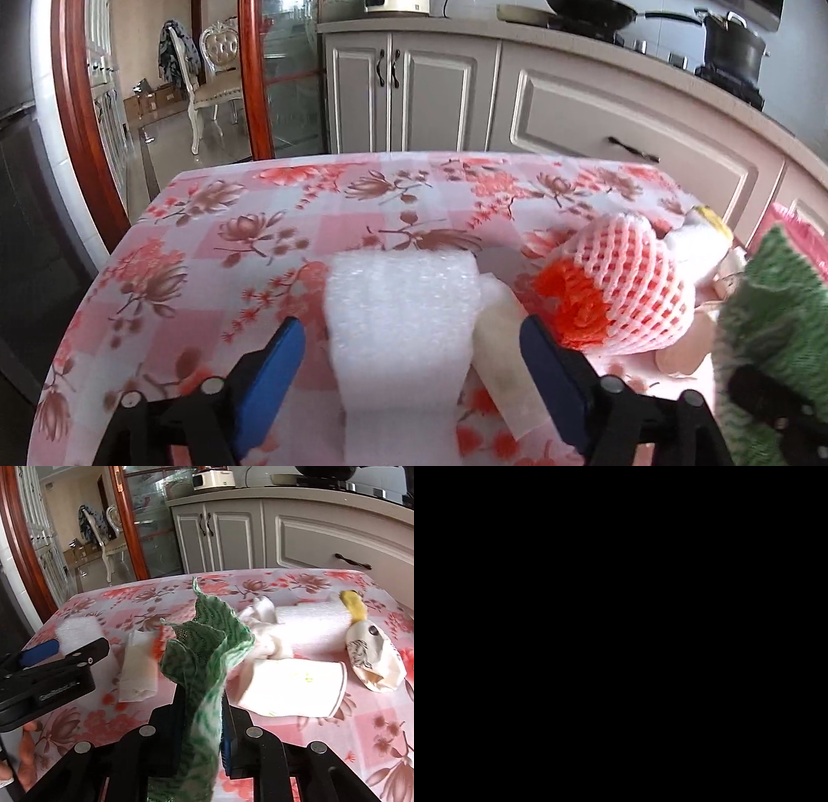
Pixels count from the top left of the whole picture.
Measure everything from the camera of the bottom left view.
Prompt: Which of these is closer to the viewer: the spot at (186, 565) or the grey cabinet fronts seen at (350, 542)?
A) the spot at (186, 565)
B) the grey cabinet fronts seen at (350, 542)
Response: B)

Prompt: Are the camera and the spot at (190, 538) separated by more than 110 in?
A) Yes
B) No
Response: B)

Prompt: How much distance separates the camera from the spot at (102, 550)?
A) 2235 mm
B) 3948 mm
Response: A)

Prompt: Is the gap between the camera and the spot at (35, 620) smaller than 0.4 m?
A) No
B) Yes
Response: A)

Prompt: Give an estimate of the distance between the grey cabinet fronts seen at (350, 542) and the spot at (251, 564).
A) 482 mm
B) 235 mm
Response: A)

